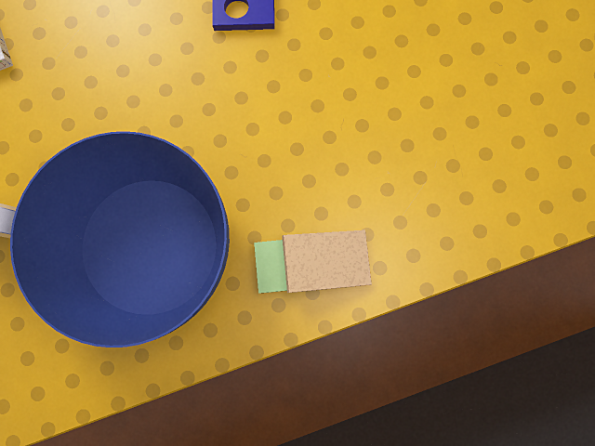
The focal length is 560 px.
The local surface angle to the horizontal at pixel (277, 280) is 0°.
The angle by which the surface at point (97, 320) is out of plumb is 18°.
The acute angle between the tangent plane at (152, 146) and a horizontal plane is 83°.
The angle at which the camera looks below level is 82°.
